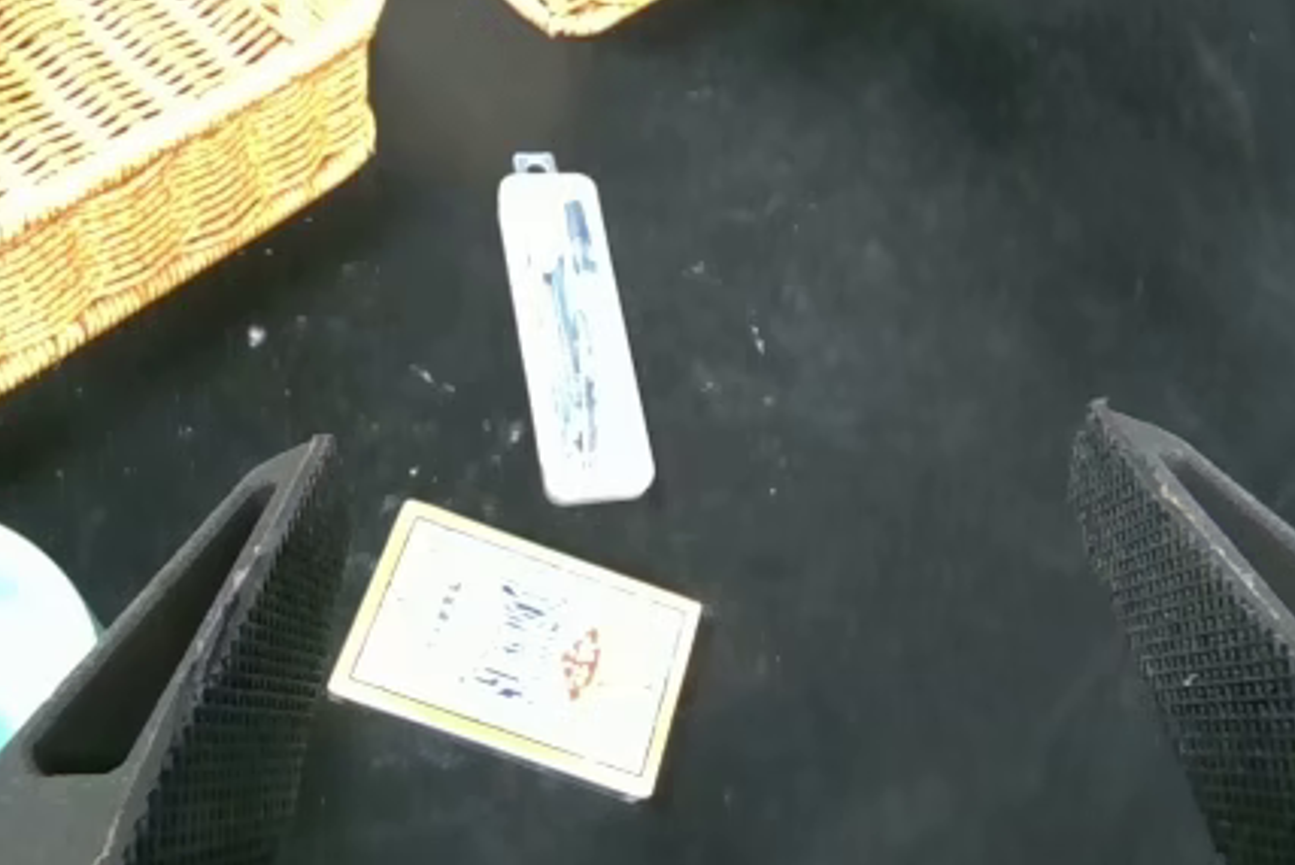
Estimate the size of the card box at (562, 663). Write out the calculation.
True span ≈ 9.7 cm
Endpoints: (365, 594), (677, 704)
Apparent span = √((677 − 365)² + (704 − 594)²) = 331 px
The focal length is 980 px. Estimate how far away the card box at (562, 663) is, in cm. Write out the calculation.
Distance from the camera = focal length × true span / apparent span = 980 × 9.7 / 331 = 28.7 cm
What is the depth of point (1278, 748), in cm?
8.5
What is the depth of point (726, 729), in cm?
31.1
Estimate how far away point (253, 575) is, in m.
0.091
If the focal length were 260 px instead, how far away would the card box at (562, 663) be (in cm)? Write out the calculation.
Distance from the camera = focal length × true span / apparent span = 260 × 9.7 / 331 = 7.6 cm
